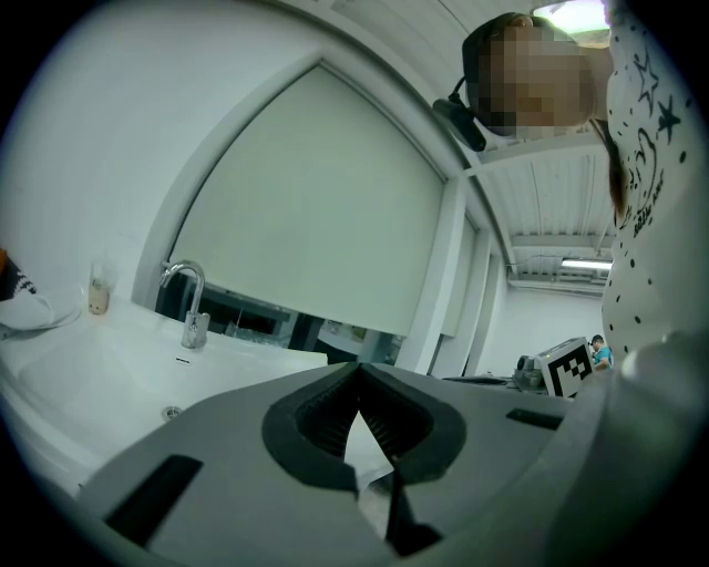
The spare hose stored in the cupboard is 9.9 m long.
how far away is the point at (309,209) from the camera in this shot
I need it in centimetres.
Approx. 76.2 centimetres.
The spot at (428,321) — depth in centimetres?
Approx. 117.1 centimetres.
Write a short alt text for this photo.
A fisheye view from a gripper beside a white sink, with a person in a patterned white top leaning in at the right.
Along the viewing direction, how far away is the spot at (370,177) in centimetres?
Approx. 92.5 centimetres.
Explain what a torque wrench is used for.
A torque wrench is used to tighten a bolt or nut to a specific torque.
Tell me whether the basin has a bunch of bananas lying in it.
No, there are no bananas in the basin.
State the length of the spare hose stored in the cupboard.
The spare hose is 9.9 m long.
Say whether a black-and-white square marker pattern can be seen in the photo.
Yes, a black-and-white square marker pattern is visible toward the right.
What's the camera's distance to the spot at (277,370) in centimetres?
Approx. 48.8 centimetres.
